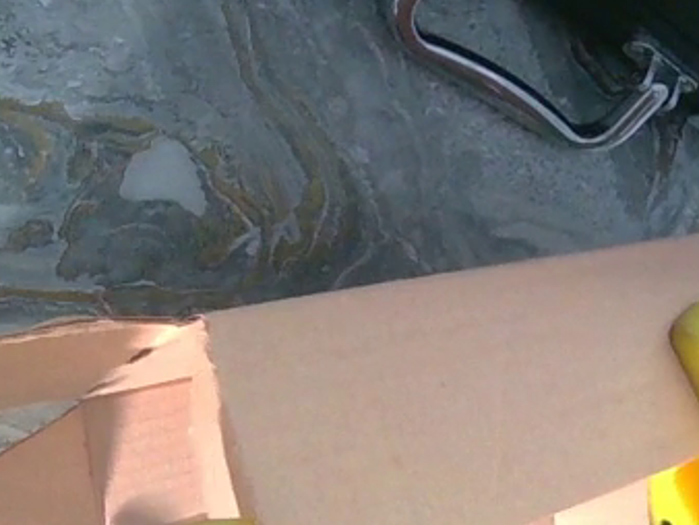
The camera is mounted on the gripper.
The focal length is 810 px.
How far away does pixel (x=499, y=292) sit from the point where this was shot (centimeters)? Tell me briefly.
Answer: Estimated at 12.0 cm.
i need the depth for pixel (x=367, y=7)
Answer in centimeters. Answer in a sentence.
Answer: The camera is 23.9 cm from pixel (x=367, y=7).
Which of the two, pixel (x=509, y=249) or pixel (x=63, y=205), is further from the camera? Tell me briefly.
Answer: pixel (x=509, y=249)
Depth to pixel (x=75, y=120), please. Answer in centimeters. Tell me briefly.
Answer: Looks like 20.1 cm.
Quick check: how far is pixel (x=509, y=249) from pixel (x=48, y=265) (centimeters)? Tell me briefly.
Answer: roughly 14.3 cm
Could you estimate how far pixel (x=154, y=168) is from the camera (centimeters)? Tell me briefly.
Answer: Roughly 21.0 cm.
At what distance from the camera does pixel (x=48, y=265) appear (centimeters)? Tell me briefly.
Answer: Around 19.9 cm.
